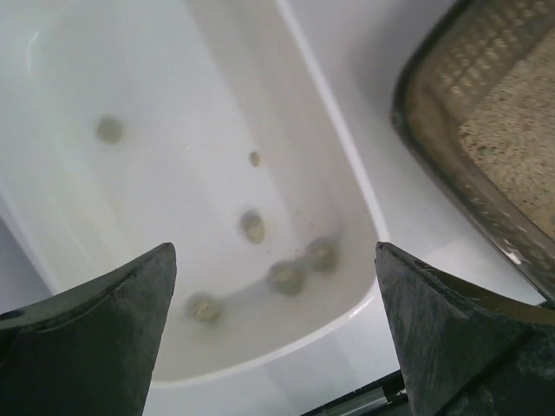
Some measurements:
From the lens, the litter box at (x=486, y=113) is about 34.0 cm away.
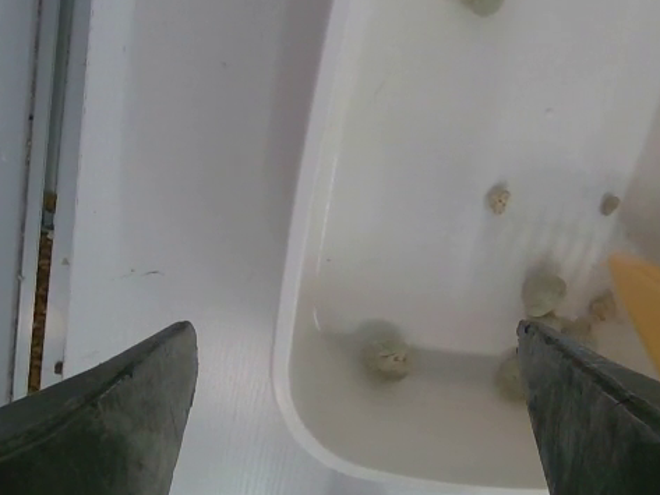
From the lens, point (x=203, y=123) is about 33.2 cm away.
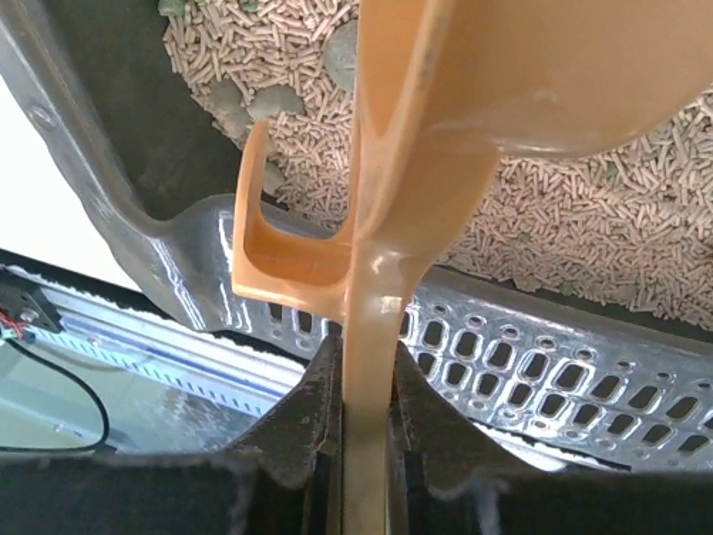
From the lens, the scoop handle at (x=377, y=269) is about 9.4 cm away.
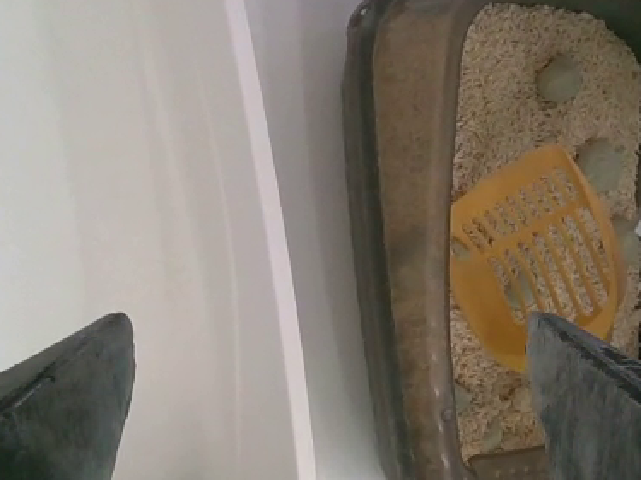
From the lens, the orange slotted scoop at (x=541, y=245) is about 44.6 cm away.
